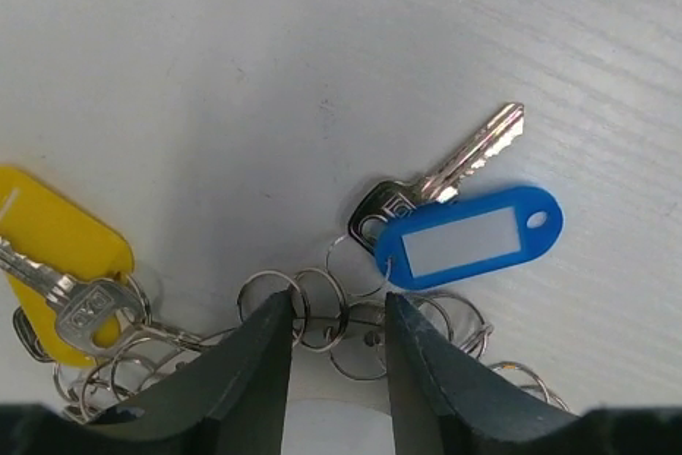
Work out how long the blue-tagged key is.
0.048 m

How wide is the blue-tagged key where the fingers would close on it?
0.021 m

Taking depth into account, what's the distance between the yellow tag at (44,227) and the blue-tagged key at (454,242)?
0.109 m

